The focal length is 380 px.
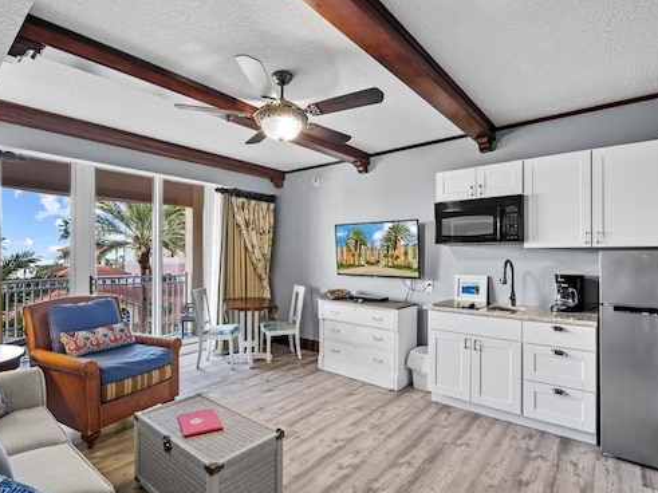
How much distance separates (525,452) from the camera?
272 cm

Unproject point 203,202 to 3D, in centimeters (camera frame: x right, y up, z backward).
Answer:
(-168, 57, -497)

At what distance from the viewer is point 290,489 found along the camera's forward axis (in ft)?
7.17

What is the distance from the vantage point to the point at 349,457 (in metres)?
2.55

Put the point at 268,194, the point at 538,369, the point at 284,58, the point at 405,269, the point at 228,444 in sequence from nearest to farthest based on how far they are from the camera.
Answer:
the point at 228,444, the point at 284,58, the point at 538,369, the point at 405,269, the point at 268,194

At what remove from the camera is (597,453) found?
8.98ft

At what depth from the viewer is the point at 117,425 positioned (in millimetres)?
2893

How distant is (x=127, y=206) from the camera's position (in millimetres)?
4239

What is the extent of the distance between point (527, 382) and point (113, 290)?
4277 millimetres

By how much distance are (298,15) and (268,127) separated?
0.67m

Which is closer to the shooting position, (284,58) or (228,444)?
(228,444)

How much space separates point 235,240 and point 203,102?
2.52 meters

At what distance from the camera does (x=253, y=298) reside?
205 inches

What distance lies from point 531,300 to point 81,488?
359 centimetres

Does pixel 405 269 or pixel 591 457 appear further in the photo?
pixel 405 269

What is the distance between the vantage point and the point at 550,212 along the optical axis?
130 inches

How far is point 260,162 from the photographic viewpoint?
5.11 meters

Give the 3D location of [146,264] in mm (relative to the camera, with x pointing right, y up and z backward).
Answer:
(-2191, -218, -4441)

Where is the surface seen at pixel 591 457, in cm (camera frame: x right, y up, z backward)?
(175, -142, -268)

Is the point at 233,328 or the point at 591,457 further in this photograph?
the point at 233,328

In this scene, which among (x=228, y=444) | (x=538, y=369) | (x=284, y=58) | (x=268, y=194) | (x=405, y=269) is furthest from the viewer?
(x=268, y=194)

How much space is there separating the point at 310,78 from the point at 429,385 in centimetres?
281

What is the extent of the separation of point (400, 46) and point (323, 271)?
3.43m
